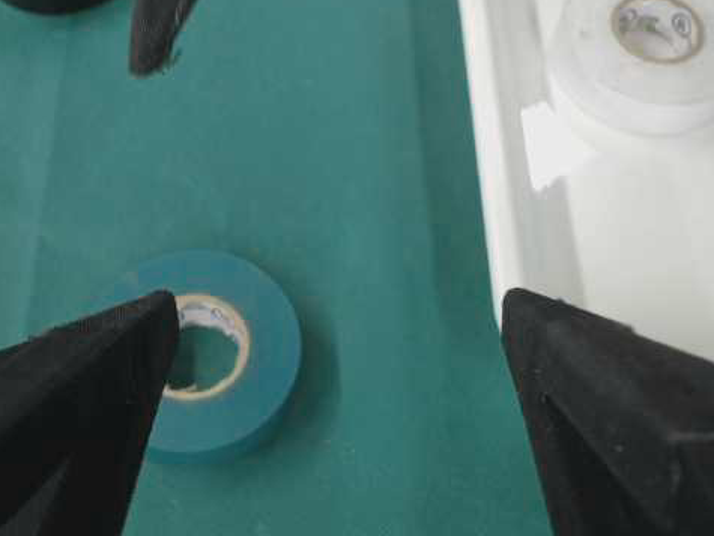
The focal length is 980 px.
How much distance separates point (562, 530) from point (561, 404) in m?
0.017

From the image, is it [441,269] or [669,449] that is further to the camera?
[441,269]

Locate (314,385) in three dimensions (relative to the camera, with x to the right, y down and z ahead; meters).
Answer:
(-0.014, 0.039, 0.323)

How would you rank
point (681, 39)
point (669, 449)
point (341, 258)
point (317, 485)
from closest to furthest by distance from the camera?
point (669, 449)
point (317, 485)
point (341, 258)
point (681, 39)

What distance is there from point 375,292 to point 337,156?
0.057 m

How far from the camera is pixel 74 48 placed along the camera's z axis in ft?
1.252

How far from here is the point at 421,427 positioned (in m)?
0.319

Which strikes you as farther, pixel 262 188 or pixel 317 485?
pixel 262 188

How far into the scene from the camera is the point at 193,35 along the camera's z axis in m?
0.388

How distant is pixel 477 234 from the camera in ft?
1.159

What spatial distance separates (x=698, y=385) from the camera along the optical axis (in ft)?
0.344

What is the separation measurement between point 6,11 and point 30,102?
0.153ft

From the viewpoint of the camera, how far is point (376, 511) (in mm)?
305

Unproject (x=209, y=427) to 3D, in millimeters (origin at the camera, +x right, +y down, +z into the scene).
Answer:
(-45, 49, 300)

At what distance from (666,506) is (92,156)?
303 millimetres

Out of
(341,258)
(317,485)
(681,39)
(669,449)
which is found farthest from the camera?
(681,39)

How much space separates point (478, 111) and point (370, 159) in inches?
1.82

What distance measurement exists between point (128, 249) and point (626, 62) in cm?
19.7

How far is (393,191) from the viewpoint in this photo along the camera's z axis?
14.16 inches

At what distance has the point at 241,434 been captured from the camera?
300mm

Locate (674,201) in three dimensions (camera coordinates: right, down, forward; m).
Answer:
(0.118, -0.025, 0.365)

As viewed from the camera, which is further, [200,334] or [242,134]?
[242,134]

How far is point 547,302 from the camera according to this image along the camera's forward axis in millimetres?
144
